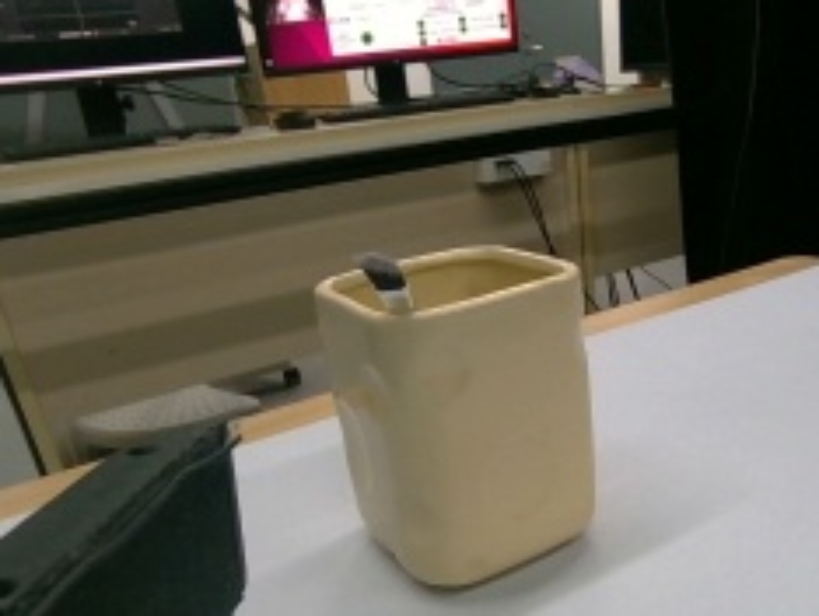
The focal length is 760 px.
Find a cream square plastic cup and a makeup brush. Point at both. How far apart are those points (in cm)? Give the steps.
Cream square plastic cup: at (460, 376), depth ≈ 24.9 cm
Makeup brush: at (376, 267), depth ≈ 22.7 cm
Gap across the image ≈ 4.0 cm
Depth gap = 24.9 − 22.7 = 2.2 cm
Straight-line distance = √(gap across the image² + depth gap²) = √(4.0² + 2.2²) = 4.6 cm
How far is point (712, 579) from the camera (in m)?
0.277
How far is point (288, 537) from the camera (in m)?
0.334
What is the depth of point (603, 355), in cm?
50.4
